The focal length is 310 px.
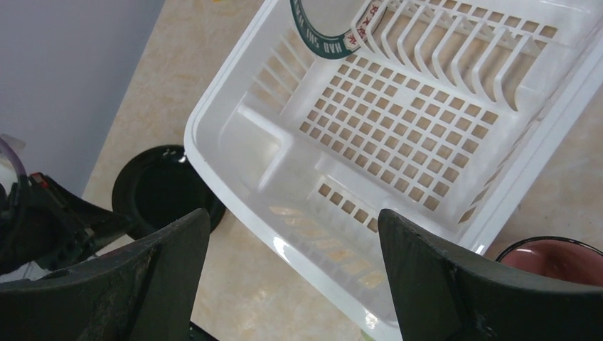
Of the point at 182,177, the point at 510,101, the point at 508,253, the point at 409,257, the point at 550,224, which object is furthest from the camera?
the point at 182,177

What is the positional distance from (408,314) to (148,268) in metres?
0.088

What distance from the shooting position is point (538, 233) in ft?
1.045

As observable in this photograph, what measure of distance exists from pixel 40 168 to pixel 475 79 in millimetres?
779

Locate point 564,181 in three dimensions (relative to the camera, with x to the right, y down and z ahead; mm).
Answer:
(278, 9, 320)

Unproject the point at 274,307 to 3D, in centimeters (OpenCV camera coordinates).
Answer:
(-3.6, 18.2, 41.5)

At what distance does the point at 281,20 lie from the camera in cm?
36.3

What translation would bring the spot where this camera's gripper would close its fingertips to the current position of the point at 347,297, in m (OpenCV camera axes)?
(0.040, 0.078, 0.092)

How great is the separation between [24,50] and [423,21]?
0.676m

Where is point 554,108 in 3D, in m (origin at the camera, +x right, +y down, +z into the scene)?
(0.178, -0.045, 0.214)

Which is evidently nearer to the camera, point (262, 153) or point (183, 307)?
point (183, 307)

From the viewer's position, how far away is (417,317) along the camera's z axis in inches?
3.94

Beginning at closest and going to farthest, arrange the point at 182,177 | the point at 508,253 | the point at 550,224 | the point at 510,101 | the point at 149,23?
the point at 508,253
the point at 550,224
the point at 510,101
the point at 182,177
the point at 149,23

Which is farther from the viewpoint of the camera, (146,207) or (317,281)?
(146,207)

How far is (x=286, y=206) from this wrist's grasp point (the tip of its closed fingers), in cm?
24.6

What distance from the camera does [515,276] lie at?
7.2cm

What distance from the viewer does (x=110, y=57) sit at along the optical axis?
26.35 inches

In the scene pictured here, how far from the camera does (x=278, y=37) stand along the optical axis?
0.372m

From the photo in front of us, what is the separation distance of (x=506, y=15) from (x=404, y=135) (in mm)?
181

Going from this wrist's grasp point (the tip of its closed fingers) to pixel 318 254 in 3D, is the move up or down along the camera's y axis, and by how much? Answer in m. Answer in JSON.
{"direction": "down", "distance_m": 0.053}

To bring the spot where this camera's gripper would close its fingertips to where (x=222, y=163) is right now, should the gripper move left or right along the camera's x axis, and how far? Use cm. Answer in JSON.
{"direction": "left", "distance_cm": 8.9}

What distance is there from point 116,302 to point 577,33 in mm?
461

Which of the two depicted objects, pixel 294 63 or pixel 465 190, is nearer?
pixel 465 190

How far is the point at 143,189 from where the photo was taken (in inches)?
19.93

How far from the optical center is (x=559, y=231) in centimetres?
31.2

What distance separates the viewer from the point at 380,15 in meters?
0.398

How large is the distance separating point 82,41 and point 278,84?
47.7 cm
